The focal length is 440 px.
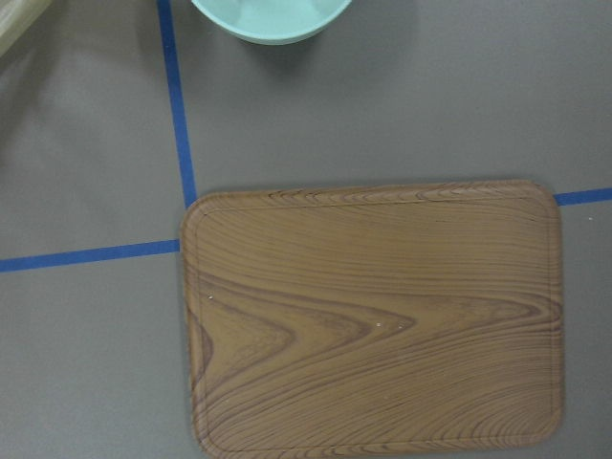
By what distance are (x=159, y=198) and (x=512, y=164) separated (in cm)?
28.8

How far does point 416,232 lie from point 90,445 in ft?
1.04

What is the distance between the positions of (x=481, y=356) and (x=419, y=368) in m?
0.05

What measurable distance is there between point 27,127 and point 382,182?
28.9 cm

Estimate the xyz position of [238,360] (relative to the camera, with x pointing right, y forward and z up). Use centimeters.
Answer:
(-5.4, 35.5, -10.2)

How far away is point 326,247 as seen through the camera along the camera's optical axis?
0.35 meters

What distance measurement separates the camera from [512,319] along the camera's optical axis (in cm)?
35.7

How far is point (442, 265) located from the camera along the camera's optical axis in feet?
1.16

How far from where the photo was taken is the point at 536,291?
35.7 centimetres

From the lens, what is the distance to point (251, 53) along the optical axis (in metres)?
0.36

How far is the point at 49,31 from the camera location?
35.2 centimetres

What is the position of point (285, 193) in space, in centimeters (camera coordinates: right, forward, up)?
(-1.7, 35.5, 3.1)

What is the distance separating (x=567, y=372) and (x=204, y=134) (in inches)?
14.04

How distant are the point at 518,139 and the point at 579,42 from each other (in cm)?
9.4

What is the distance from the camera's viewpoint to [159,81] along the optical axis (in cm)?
35.6

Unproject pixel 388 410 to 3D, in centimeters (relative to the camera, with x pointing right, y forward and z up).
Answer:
(6.6, 35.9, -14.4)

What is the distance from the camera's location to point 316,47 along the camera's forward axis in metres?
0.36

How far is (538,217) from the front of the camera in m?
0.36
